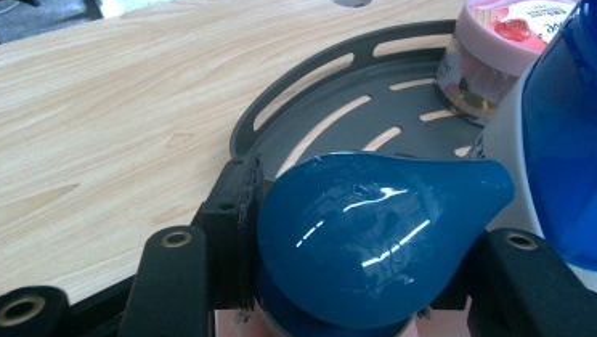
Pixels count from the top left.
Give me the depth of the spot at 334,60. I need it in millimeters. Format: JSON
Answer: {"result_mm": 280}
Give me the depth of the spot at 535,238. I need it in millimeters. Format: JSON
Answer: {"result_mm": 72}
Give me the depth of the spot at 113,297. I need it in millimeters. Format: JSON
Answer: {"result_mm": 67}
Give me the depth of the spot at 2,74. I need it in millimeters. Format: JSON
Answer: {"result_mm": 296}
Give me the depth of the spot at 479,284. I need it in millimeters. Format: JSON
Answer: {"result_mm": 75}
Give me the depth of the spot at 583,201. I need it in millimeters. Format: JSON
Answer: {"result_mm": 72}
